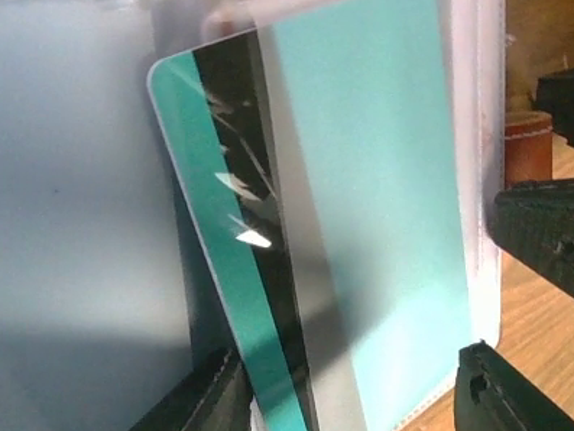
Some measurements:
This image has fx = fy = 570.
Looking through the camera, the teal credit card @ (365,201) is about 0.100 meters away.
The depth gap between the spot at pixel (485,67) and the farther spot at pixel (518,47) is 0.027 meters.
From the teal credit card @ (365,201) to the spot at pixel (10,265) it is 0.055 meters.
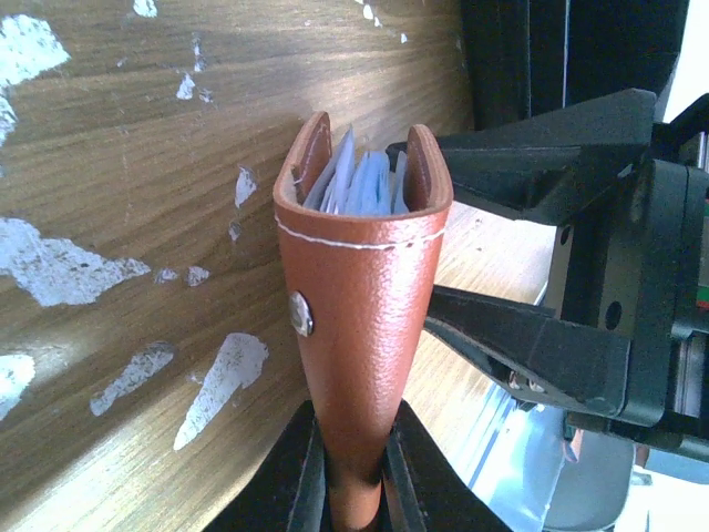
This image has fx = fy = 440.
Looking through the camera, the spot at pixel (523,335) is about 0.114 meters away.
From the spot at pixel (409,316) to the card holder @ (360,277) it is 0.012 meters.
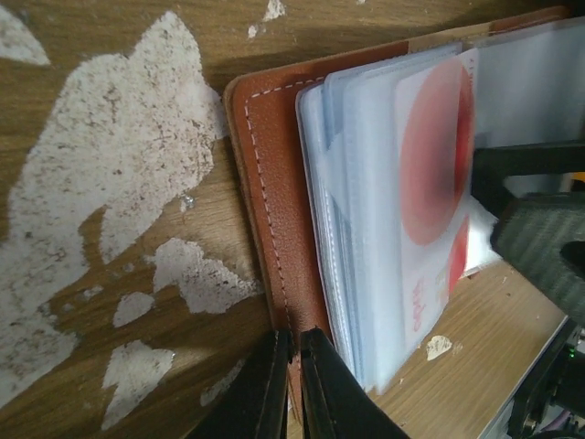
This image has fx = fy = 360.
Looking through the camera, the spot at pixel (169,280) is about 0.072 meters away.
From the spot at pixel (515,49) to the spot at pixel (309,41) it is 0.092 meters.
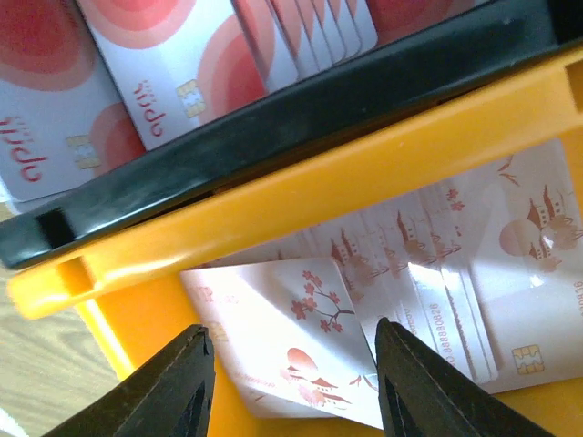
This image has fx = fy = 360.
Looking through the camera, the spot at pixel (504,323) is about 0.115 meters away.
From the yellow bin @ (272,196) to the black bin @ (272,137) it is 0.009 meters.
